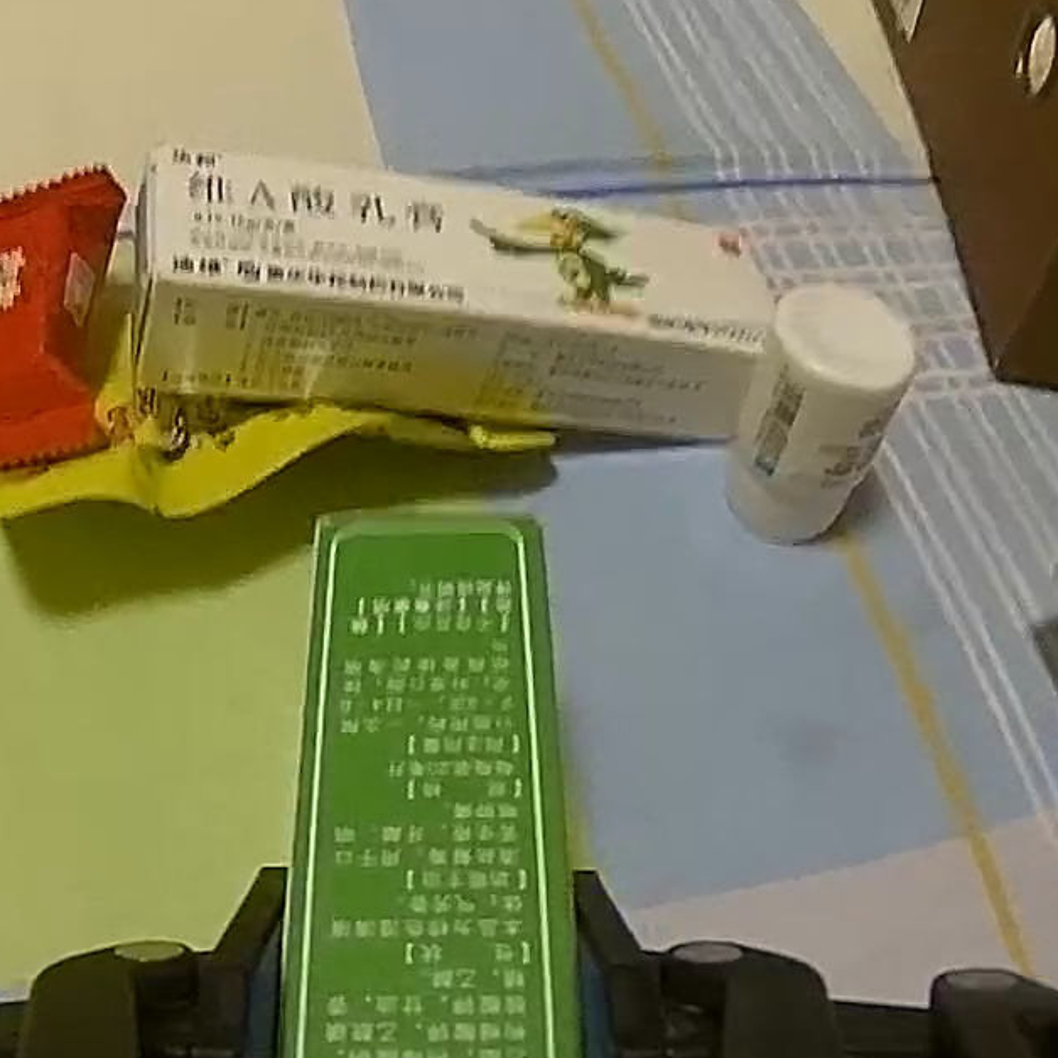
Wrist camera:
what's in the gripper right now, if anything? a green box with white printed text
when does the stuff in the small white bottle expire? Can't tell, no expiry date is readable on the bottle in this photo.
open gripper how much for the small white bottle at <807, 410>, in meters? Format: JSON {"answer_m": 0.027}
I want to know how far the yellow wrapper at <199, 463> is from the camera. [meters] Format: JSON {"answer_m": 0.219}
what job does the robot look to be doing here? Looks like it's picking up or moving small packaged items on a cloth-covered surface.
